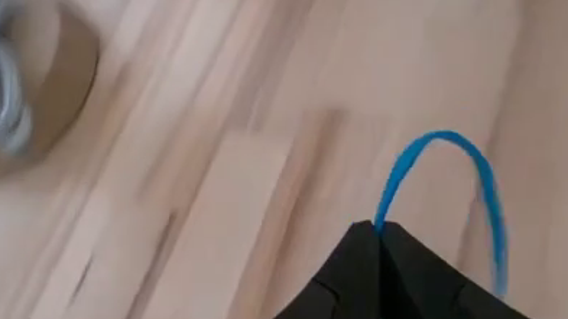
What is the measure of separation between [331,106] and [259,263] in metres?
0.086

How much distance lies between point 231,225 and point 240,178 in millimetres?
25

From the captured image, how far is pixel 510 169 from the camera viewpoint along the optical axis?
0.630 feet

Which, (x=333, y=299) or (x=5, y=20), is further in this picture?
(x=5, y=20)

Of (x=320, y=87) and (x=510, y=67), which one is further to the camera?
(x=320, y=87)

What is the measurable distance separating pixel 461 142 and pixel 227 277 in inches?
5.00

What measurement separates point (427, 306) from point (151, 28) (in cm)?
29.5

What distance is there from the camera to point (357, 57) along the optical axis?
24.5 cm

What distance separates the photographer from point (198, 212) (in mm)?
248

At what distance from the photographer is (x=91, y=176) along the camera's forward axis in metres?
0.288

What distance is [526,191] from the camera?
7.32 inches

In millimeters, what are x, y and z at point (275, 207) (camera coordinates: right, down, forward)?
(-4, 23, 231)

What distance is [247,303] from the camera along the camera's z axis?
0.714ft

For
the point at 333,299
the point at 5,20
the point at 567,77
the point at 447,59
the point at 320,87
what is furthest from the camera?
the point at 5,20

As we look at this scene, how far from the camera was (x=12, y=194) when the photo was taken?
0.309 metres

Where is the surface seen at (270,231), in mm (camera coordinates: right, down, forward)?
(-6, 35, 227)

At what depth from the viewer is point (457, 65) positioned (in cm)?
22.0

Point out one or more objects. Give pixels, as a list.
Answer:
- blue rubber band (455, 191)
